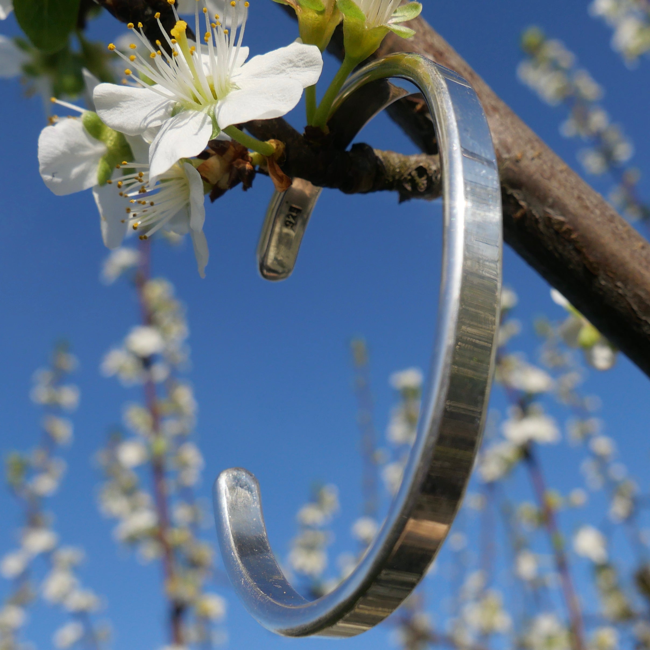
[request] The silver bangle bracelet at [440, 393] — real length, in centimeters? Leave out the unit.
[reply] 5.3
[request] The silver bangle bracelet at [440, 393] — depth, in centimeters? Leave out the unit.
[reply] 7.9
[request] What's the z-distance of the green stem at [333, 91] from the camera, in centimeters? Leave out the unit.
[reply] 11.5
